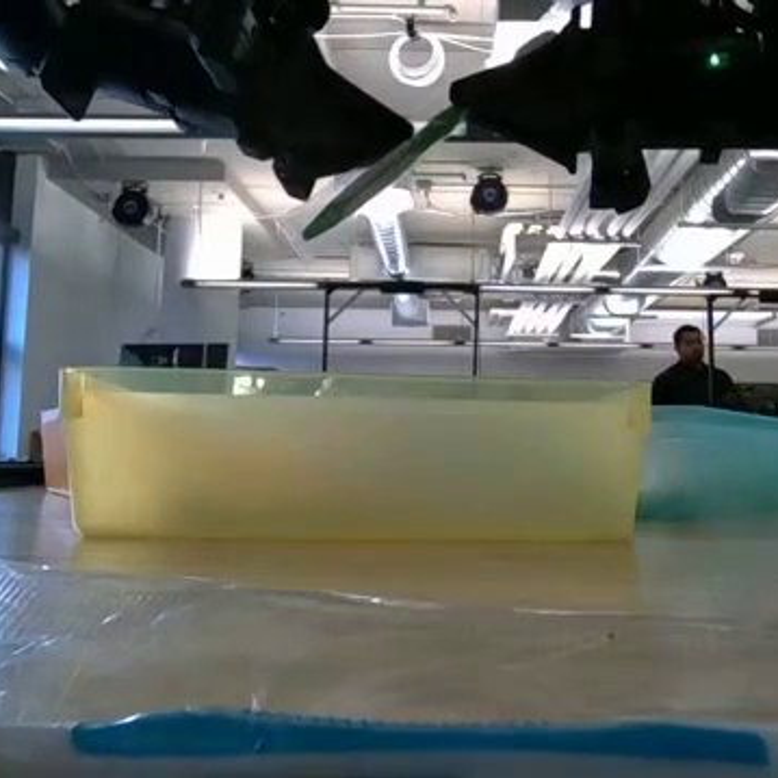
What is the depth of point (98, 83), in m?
0.416
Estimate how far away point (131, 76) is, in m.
0.403
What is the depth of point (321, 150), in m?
0.431
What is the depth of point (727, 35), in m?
0.349
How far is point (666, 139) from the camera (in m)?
0.370
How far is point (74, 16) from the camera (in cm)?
39.6
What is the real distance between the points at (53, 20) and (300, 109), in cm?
17.0
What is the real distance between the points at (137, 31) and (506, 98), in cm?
20.9
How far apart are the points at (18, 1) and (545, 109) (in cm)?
29.9
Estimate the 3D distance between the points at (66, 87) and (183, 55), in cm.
7.9
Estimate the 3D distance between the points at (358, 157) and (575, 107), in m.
0.135
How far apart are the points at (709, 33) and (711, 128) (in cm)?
4.6
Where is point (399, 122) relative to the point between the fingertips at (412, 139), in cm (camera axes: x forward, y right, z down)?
-1.6, -0.7, -0.4
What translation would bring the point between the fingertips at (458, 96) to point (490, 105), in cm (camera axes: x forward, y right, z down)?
-1.9, 1.7, 1.2
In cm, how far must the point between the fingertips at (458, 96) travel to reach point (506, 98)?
3.5
